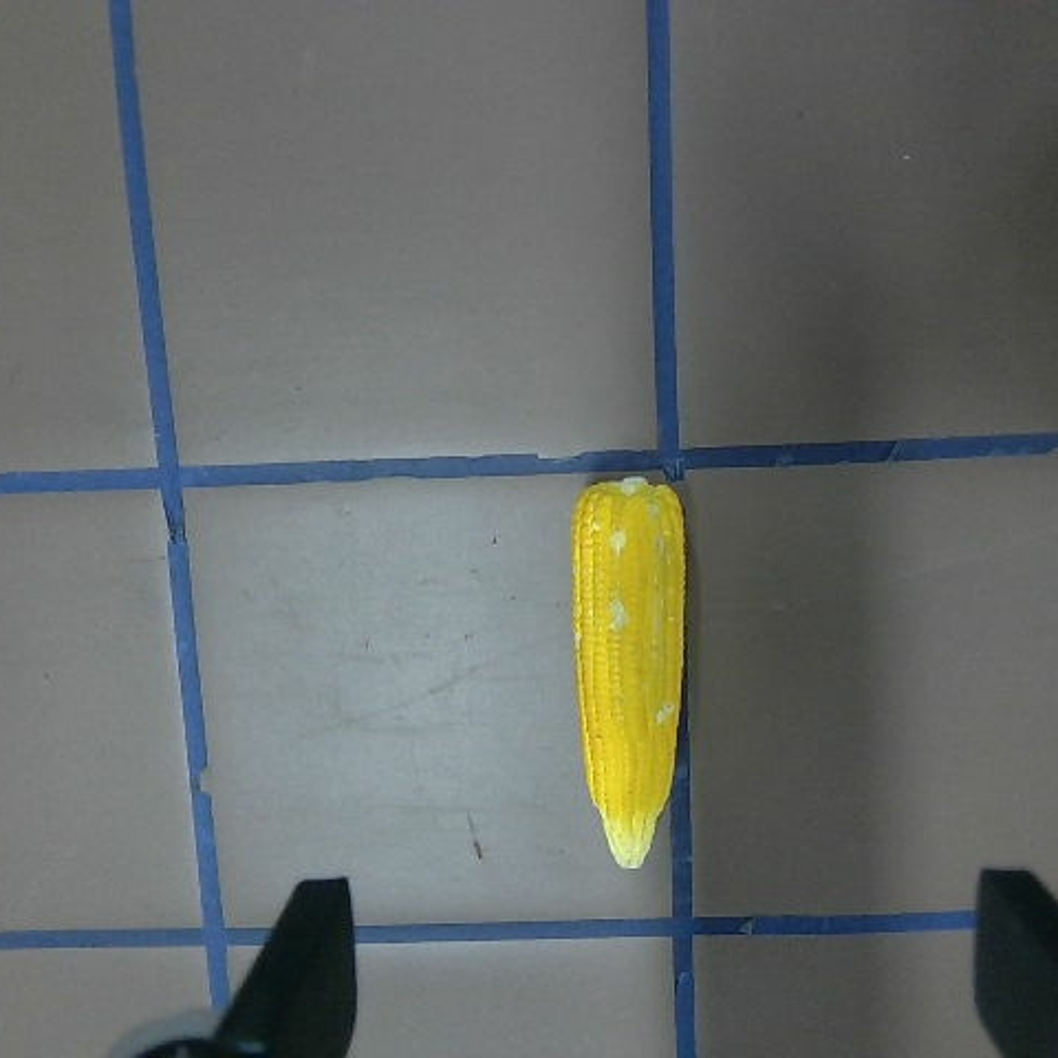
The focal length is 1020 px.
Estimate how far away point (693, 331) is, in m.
0.468
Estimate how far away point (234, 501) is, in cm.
48.6
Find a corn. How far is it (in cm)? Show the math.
Pixel: (627, 534)
Endpoints: (629, 479), (629, 867)
Apparent size = 867 - 479 = 388 px
Real size ~ 17.8 cm
Depth = focal length * real size / apparent size = 1020 * 17.8 / 388 = 46.8 cm
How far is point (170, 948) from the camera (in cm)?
52.5
